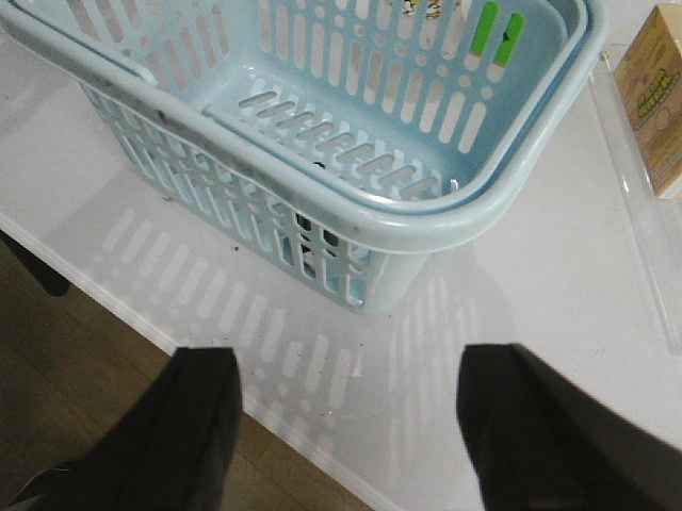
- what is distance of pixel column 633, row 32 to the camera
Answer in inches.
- I'd estimate 22.5 in.
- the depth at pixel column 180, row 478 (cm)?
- 7.4 cm from the camera.
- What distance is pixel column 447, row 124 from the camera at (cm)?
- The depth is 45.5 cm.
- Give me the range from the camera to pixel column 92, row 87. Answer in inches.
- Looks like 10.8 in.
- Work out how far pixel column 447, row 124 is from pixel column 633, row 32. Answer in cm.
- 28.3 cm
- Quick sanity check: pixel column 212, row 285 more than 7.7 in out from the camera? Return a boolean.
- True
